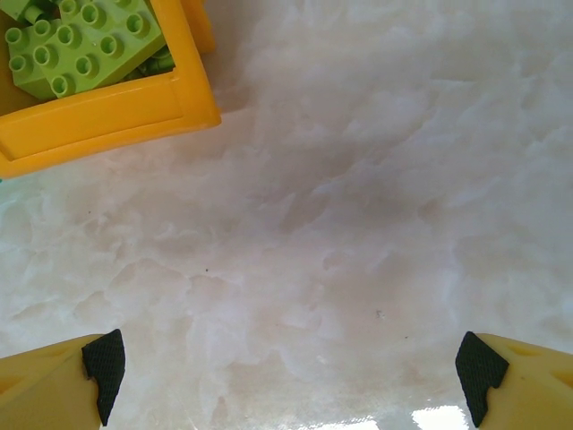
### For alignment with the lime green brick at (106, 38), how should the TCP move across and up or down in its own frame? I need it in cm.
Move 8.4 centimetres left and 7.8 centimetres up.

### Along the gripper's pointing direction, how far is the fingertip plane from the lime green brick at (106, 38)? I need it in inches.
The lime green brick at (106, 38): 4.5 inches.

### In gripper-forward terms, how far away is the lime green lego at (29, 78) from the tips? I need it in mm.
Still 132 millimetres.

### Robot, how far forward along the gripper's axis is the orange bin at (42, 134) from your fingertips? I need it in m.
About 0.096 metres, forward only.

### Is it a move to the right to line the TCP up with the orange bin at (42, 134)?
no

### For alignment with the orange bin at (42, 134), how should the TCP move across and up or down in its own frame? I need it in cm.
Move the gripper 11.5 centimetres left and 3.7 centimetres up.

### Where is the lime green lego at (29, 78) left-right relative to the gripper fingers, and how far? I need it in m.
About 0.137 metres left.

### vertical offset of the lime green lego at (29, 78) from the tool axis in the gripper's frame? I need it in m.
Shift 0.059 metres up.

